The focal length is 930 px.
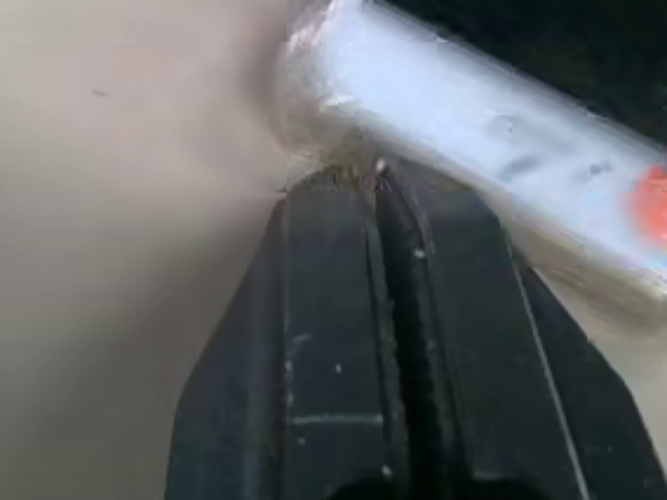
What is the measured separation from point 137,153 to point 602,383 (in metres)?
0.059

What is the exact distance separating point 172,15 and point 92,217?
0.029m

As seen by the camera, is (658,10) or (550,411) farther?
(658,10)

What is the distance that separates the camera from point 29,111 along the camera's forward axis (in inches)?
4.01

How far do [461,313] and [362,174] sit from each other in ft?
0.131

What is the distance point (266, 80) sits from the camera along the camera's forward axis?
0.110m

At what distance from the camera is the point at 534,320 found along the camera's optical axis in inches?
2.72

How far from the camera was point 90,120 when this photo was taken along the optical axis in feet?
0.339

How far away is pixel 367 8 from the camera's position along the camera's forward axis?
107 mm

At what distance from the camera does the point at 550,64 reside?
110 millimetres

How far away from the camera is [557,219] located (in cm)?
10.2

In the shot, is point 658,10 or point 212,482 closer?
point 212,482

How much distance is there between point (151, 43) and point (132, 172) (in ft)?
0.058

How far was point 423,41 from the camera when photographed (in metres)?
0.107

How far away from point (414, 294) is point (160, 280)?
0.121 feet

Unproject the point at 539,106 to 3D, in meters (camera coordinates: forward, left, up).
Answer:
(0.107, -0.024, 0.017)

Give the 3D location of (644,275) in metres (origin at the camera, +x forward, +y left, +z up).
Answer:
(0.102, -0.033, -0.003)

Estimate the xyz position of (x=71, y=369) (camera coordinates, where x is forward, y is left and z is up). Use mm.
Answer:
(90, 25, -12)

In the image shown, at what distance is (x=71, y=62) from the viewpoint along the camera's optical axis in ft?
0.346
